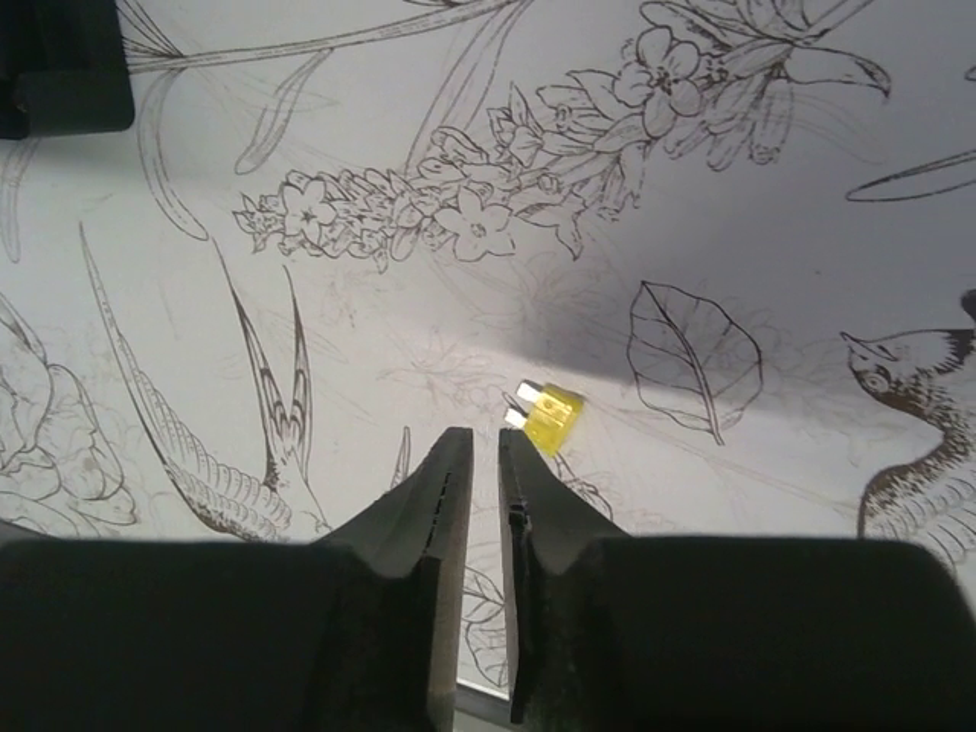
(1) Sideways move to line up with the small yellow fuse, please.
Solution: 24 mm to the right
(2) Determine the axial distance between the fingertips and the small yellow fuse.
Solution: 22 mm
